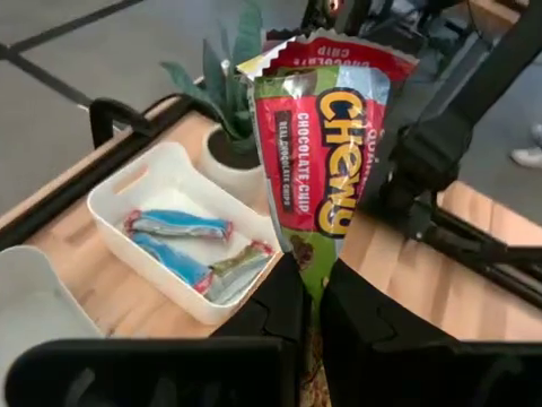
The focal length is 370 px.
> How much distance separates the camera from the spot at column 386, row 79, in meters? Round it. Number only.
0.09
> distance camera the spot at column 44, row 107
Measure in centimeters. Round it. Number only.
171
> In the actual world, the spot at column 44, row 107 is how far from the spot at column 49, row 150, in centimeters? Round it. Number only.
28
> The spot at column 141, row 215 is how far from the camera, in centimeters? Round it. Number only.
45
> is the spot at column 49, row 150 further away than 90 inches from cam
No
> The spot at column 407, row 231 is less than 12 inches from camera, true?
No
